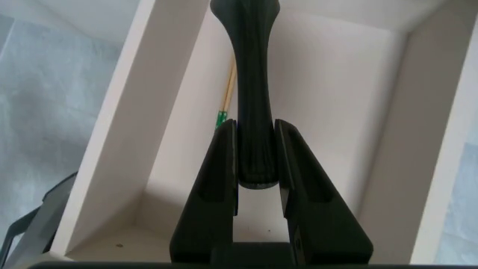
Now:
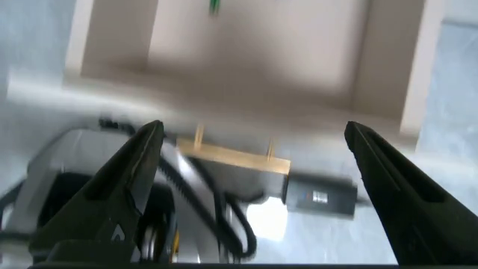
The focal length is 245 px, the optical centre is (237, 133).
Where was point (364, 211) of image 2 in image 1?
out of view
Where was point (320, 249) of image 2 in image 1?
out of view
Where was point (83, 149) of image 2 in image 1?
hidden
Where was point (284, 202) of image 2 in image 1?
out of view
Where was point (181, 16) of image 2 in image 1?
[180, 156]
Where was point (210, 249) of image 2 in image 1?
out of view
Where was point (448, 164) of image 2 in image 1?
out of view
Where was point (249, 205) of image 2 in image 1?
out of view
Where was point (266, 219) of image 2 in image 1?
out of view
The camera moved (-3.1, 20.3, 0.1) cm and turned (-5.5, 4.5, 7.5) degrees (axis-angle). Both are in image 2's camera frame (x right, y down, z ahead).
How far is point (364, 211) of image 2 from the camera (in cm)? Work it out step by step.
Same point in image 1: out of view, so can't triangulate
Depth by eye: about 76.0 cm
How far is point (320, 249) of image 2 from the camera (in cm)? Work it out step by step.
Same point in image 1: out of view, so can't triangulate
Depth by eye: about 76.9 cm
